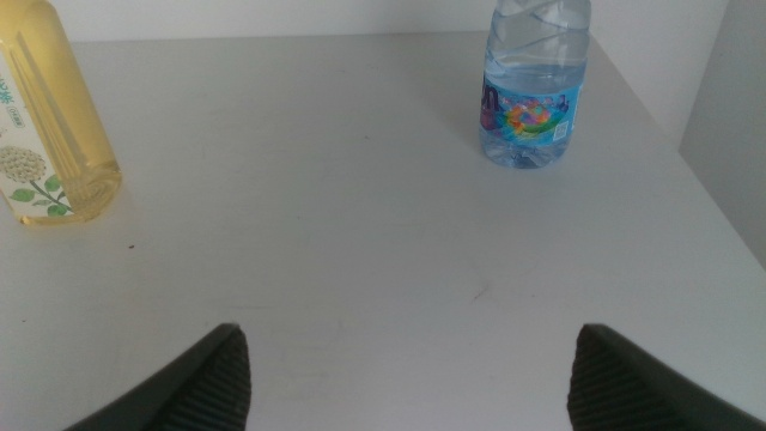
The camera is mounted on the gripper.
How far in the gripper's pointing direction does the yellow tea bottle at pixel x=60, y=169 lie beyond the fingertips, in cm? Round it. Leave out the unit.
22
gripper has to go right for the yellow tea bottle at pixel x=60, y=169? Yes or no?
No.
